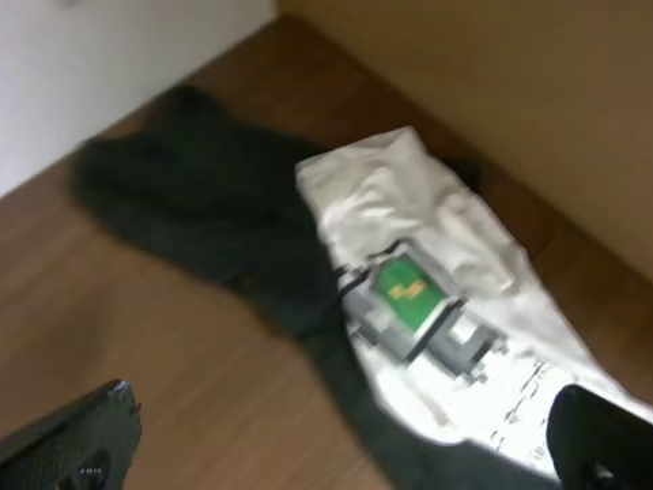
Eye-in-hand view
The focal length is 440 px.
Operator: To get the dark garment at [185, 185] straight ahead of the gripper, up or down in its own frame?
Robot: Down
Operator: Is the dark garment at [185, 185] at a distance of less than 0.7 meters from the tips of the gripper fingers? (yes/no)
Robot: Yes
